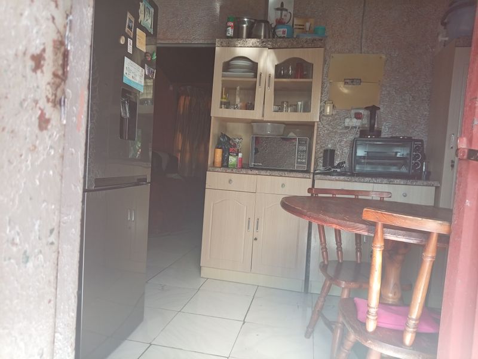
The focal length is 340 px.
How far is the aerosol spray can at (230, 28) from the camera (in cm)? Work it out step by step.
Endpoints: (230, 16), (229, 38)
Real size ≈ 17.3 cm
Size in pixels = √((230 − 229)² + (38 − 16)²) = 22 px
Depth = focal length × real size ÷ size in pixels = 340 × 17.3 ÷ 22 = 267.4 cm
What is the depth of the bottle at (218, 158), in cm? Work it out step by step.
Endpoints: (218, 147), (217, 167)
Real size ≈ 16.2 cm
Size in pixels = √((218 − 217)² + (167 − 147)²) = 20 px
Depth = focal length × real size ÷ size in pixels = 340 × 16.2 ÷ 20 = 275.4 cm
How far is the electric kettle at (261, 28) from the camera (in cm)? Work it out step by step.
Endpoints: (252, 29), (272, 29)
Real size ≈ 16.0 cm
Size in pixels = 272 − 252 = 20 px
Depth = focal length × real size ÷ size in pixels = 340 × 16.0 ÷ 20 = 272.0 cm
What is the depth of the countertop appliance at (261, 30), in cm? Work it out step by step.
Endpoints: (252, 29), (272, 29)
Real size ≈ 16.0 cm
Size in pixels = 272 − 252 = 20 px
Depth = focal length × real size ÷ size in pixels = 340 × 16.0 ÷ 20 = 272.0 cm
